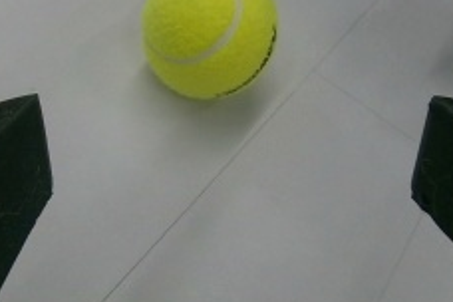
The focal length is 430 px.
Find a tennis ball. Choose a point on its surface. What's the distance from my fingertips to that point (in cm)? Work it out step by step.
Where the fingertips would meet: pixel (223, 136), depth ≈ 10.8 cm
Tennis ball: pixel (209, 8), depth ≈ 18.1 cm
Ahead = object depth - fingertip depth = 18.1 - 10.8 = 7.3 cm
Right of the fingertips ≈ -0.3 cm
Down from the fingertips ≈ -5.7 cm
Straight-line distance = √(ahead² + right² + down²) = √(7.3² + (-0.3)² + (-5.7)²) = 9.3 cm
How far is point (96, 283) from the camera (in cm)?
17.3
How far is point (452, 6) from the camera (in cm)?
32.3
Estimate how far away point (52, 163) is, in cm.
19.7
